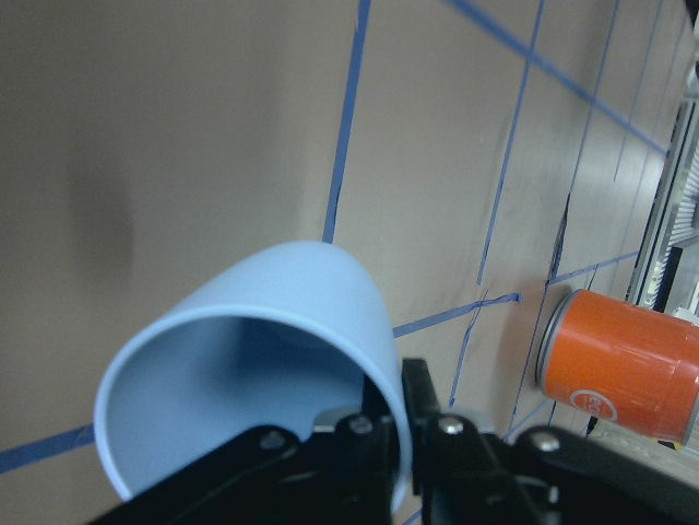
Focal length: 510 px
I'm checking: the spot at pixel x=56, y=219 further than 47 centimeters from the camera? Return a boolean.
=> false
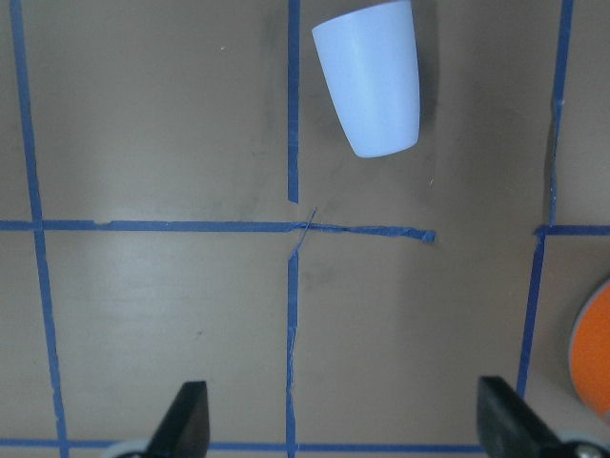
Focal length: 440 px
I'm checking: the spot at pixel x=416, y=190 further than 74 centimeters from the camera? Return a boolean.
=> false
